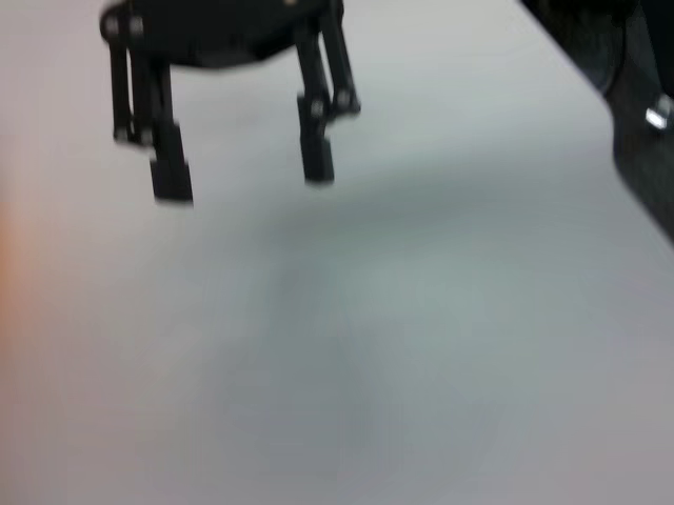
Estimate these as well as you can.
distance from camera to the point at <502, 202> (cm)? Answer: Depth: 35.2 centimeters.
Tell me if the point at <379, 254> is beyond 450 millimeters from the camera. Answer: no
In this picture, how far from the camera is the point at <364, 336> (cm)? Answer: Close to 31.6 centimeters.
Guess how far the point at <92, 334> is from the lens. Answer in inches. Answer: The point at <92, 334> sits about 13.1 inches away.
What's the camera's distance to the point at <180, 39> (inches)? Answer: 8.4 inches.
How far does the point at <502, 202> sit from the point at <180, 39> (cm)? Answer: Around 20.3 centimeters.
